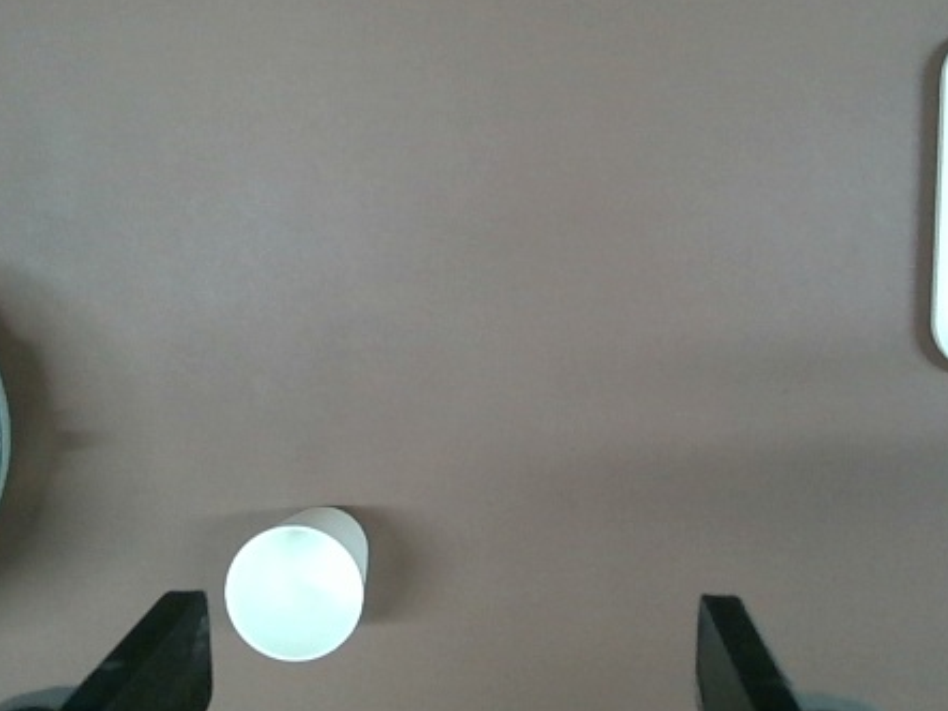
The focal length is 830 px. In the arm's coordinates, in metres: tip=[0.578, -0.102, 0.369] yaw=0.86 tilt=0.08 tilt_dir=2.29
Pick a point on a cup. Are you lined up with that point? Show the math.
Cup: at (296, 579)
Spot straight below the gripper: (484, 418)
Offset right in the image ≈ -0.105 m
Offset up in the image ≈ -0.079 m
Image right, in the arm's axes = (cos(yaw), sin(yaw)) = (cos(0.86), sin(0.86)) = (0.652, 0.758)
Image up, in the arm's axes = (-sin(yaw), cos(yaw)) = (-0.758, 0.652)
Move = offset right × image right + offset up × image up = -0.105 × (0.652, 0.758) + (-0.079) × (-0.758, 0.652) = (-0.009, -0.131) m
Target = tip + move = (0.578, -0.102) + (-0.009, -0.131) = (0.569, -0.233) m
Length of the move = √((-0.009)² + (-0.131)²) = 0.131 m
Lined up (within 0.02 m)? 0.131 ≥ 0.02, so no
